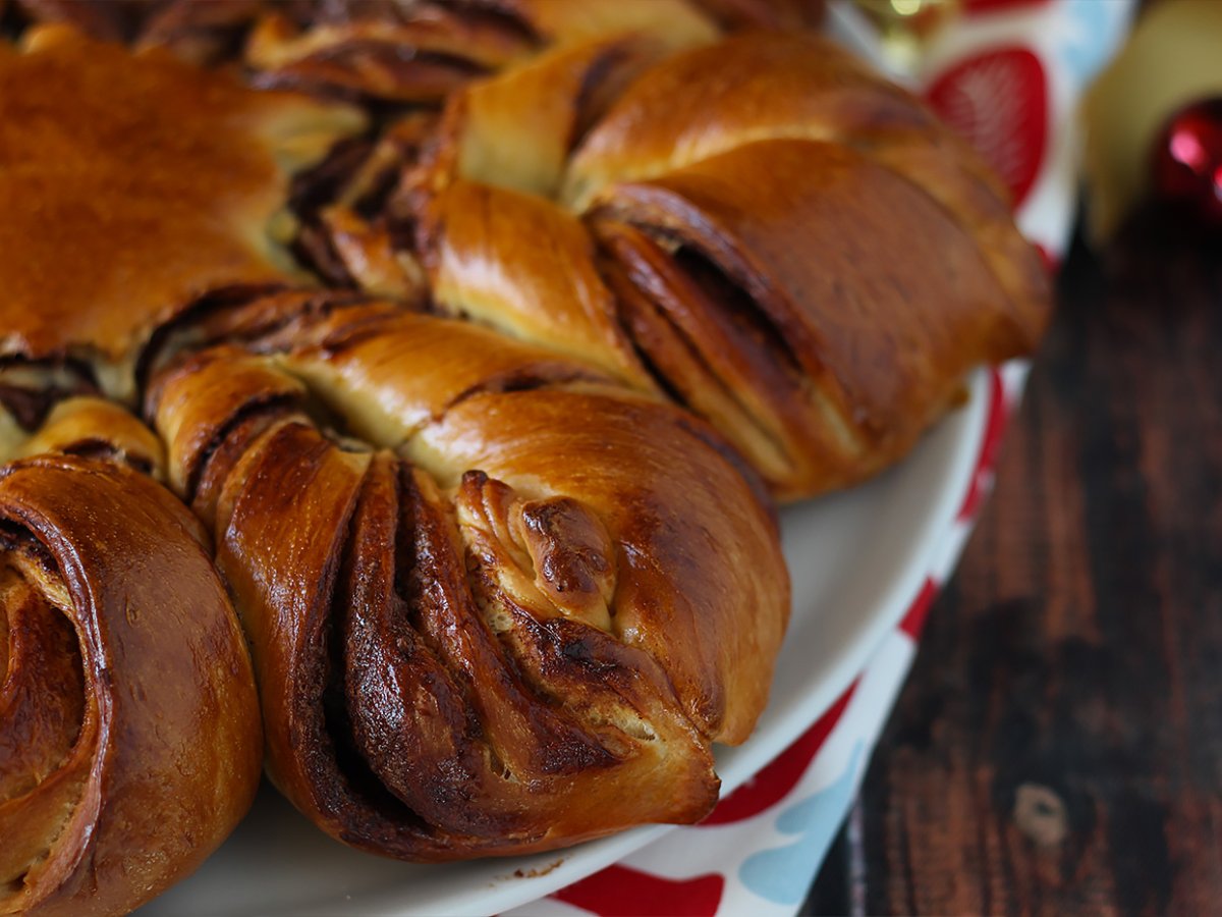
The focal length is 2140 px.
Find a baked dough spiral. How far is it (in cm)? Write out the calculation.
Location: (470, 575)
Edge pixels: (167, 340), (715, 775)
Span in the image = √((715 - 167)² + (775 - 340)²) = 700 px
Physical span ≈ 9.0 cm
Depth = focal length × physical span / span in the image = 2140 × 9.0 / 700 = 27.5 cm
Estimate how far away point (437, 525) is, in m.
0.277
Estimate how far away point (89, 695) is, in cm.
26.1
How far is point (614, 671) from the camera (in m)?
0.268
